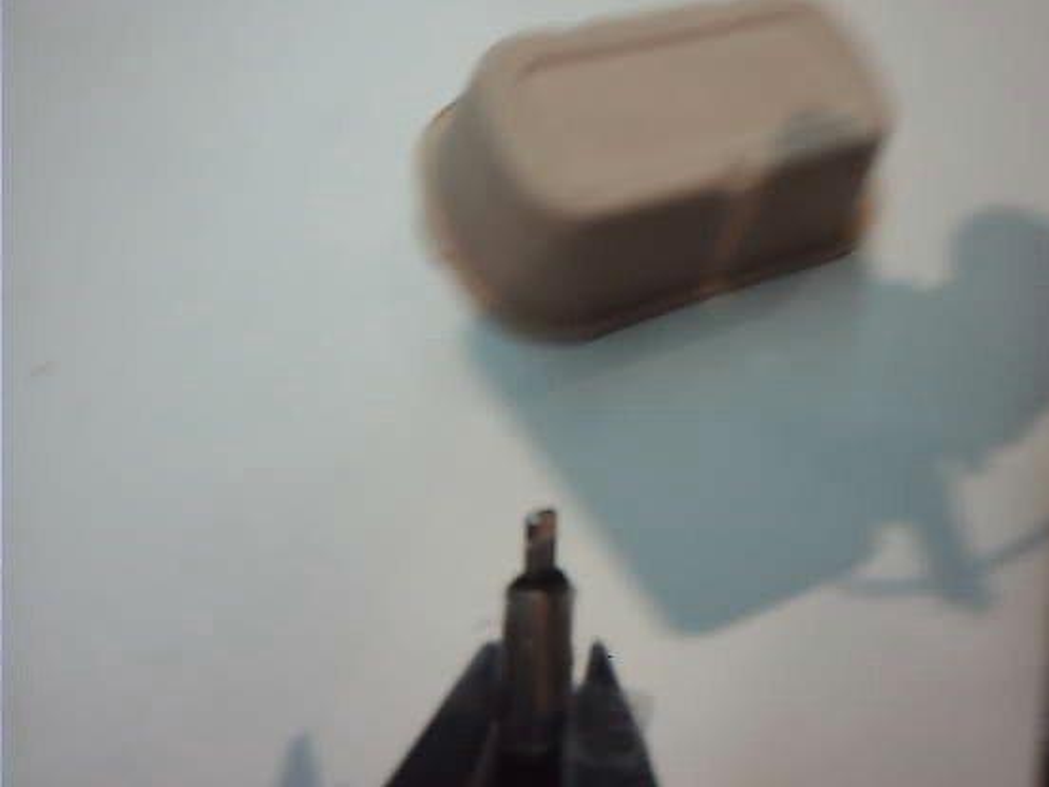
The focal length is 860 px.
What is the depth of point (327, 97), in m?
0.334
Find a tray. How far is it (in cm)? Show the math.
Location: (656, 162)
Endpoints: (423, 210), (887, 126)
Size in pixels = √((887 − 423)² + (210 − 126)²) = 472 px
True size ≈ 17.5 cm
Distance from the camera = focal length × true size / size in pixels = 860 × 17.5 / 472 = 31.9 cm
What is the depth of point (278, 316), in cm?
29.1
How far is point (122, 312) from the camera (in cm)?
27.9
